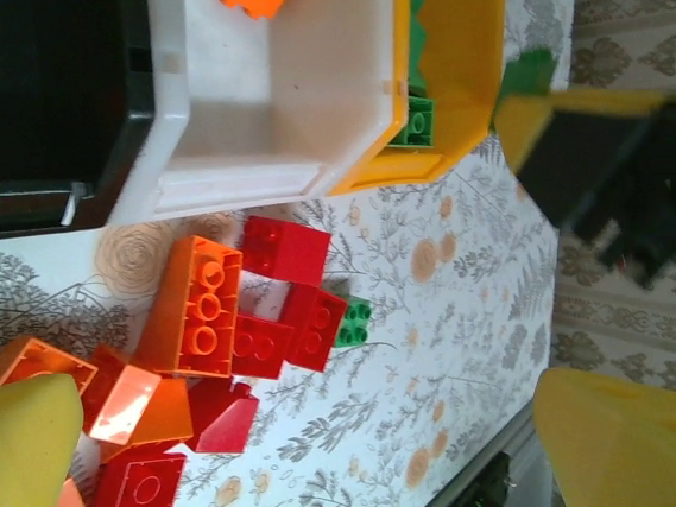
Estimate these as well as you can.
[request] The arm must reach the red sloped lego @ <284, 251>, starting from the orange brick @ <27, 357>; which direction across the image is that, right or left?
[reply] Right
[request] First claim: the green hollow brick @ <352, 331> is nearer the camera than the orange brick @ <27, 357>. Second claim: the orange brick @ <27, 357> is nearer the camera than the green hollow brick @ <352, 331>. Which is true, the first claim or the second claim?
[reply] The second claim
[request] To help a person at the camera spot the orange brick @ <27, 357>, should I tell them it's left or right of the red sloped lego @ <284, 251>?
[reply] Left
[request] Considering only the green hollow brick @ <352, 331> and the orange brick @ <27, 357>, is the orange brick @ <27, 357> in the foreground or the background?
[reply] The foreground
